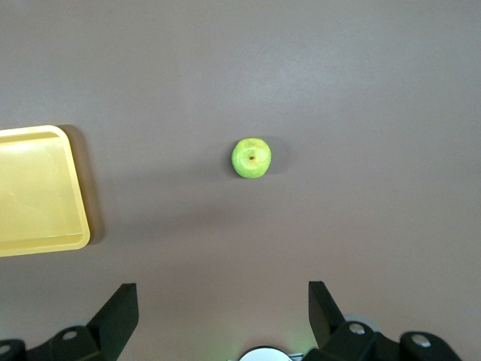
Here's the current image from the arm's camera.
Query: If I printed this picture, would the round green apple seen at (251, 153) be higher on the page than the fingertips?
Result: yes
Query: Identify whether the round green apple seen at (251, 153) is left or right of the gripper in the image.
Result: right
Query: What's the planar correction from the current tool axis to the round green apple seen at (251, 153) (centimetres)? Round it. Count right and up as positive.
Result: [3, 7]
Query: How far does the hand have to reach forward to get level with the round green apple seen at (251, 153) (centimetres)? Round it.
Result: 38
